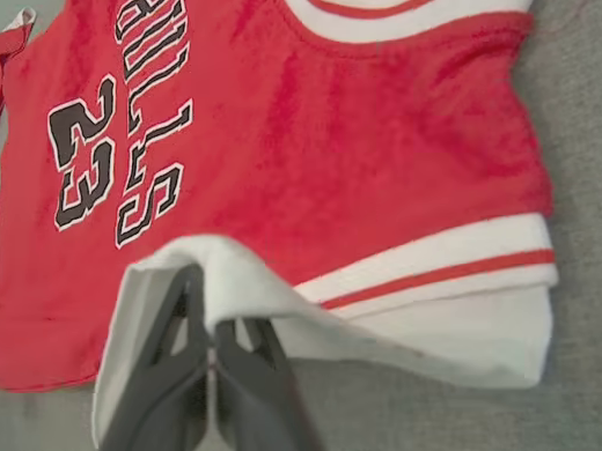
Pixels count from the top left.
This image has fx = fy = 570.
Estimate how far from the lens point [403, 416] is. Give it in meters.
0.180 m.

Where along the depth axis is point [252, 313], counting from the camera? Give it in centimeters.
9.2 cm.

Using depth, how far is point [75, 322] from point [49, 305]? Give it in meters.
0.046 m.

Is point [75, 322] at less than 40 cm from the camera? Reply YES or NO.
YES.

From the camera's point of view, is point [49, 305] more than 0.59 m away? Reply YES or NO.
NO.

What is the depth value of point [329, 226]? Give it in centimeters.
18.9 cm.

